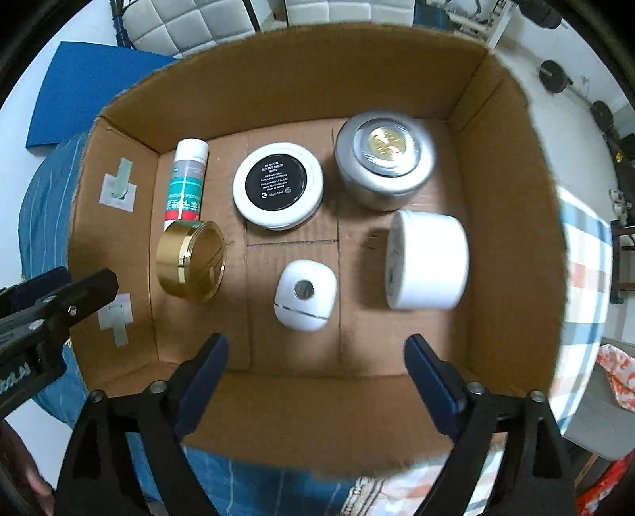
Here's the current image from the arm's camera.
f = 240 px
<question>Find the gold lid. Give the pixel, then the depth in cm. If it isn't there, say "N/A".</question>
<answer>(190, 261), 14.0cm</answer>
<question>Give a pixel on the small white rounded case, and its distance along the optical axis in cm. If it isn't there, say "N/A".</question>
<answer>(304, 295), 17.3cm</answer>
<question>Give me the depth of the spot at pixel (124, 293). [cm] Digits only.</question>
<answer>16.9</answer>
